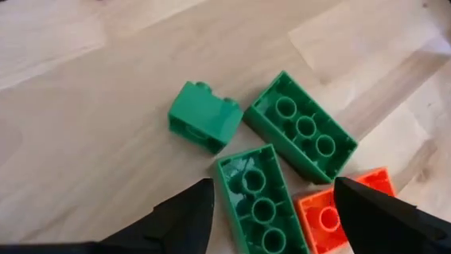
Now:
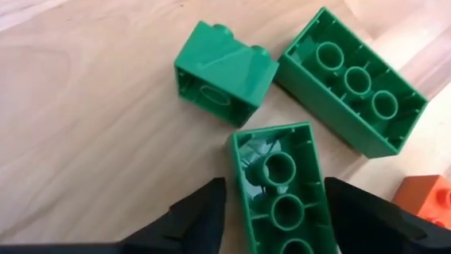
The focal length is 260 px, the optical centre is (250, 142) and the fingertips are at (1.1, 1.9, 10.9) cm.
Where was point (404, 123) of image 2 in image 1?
[339, 159]
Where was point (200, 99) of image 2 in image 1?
[185, 133]
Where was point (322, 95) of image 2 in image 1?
[278, 137]
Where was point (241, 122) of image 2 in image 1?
[216, 151]
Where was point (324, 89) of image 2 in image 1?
[280, 133]
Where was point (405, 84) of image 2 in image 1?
[341, 130]
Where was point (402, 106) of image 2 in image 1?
[338, 147]
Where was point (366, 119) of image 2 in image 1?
[310, 157]
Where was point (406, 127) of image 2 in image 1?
[340, 163]
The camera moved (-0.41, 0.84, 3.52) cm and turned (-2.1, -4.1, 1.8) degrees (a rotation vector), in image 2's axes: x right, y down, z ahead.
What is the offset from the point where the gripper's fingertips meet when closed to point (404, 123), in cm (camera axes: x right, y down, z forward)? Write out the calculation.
In image 1: (339, 159)
Lens distortion: small
Without the rotation = (339, 159) rotated by (2.1, 4.1, -1.8) degrees = (361, 147)
Parallax in x = 361 − 404 = -43 px
Pixels from centre = 361 − 250 = 111 px
Depth = (focal length × move right − pixels from centre × move ahead) / parallax = (260 × (-0.41) − 111 × 3.52) / (-43) = (-106.6 − 390.72) / (-43) = -497.32 / (-43) = 11.6 cm
Right of the camera = (x − centre x) × depth / focal length = (404 − 250) × 11.6 / 260 = 6.9 cm
Down from the camera = (y − centre y) × depth / focal length = (123 − 142) × 11.6 / 260 = -0.8 cm
From the fingertips = (right, down, depth) − fingertips = (6.9, -0.8, 11.6) − (1.1, 1.9, 10.9) = (5.8, -2.7, 0.7) cm
Between the fingers? no
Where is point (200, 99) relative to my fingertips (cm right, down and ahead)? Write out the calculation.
In image 1: (185, 133)
Lens distortion: small
Without the rotation = (185, 133) rotated by (2.1, 4.1, -1.8) degrees = (204, 125)
Parallax in y = 125 − 99 = 26 px
Pixels from centre = 125 − 142 = -17 px
Depth = (focal length × move down − pixels from centre × move ahead) / parallax = (260 × 0.84 − (-17) × 3.52) / 26 = (218.4 − (-59.84)) / 26 = 278.24 / 26 = 10.7 cm
Right of the camera = (x − centre x) × depth / focal length = (200 − 250) × 10.7 / 260 = -2.1 cm
Down from the camera = (y − centre y) × depth / focal length = (99 − 142) × 10.7 / 260 = -1.8 cm
From the fingertips = (right, down, depth) − fingertips = (-2.1, -1.8, 10.7) − (1.1, 1.9, 10.9) = (-3.2, -3.7, -0.2) cm
Between the fingers? no
